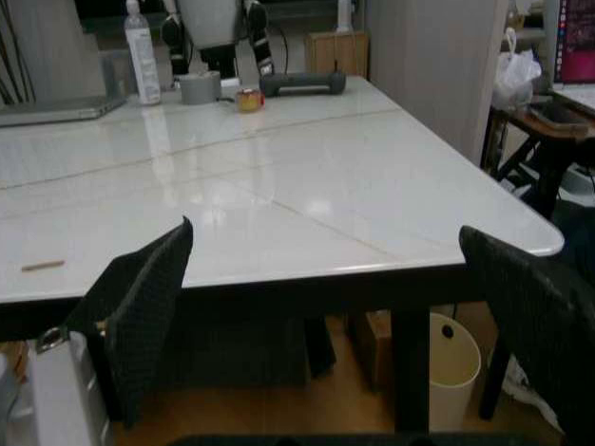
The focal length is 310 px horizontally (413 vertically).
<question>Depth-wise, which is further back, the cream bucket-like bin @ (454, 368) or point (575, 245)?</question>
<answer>The cream bucket-like bin @ (454, 368)</answer>
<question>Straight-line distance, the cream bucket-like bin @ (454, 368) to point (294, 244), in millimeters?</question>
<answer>About 930 millimetres</answer>
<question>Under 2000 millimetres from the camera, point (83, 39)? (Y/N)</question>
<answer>N</answer>
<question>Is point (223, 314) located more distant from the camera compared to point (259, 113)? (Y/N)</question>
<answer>N</answer>
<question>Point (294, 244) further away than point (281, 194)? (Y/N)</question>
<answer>N</answer>
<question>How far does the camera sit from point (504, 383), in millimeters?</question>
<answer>About 1088 millimetres</answer>
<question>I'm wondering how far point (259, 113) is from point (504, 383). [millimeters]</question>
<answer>About 1092 millimetres</answer>
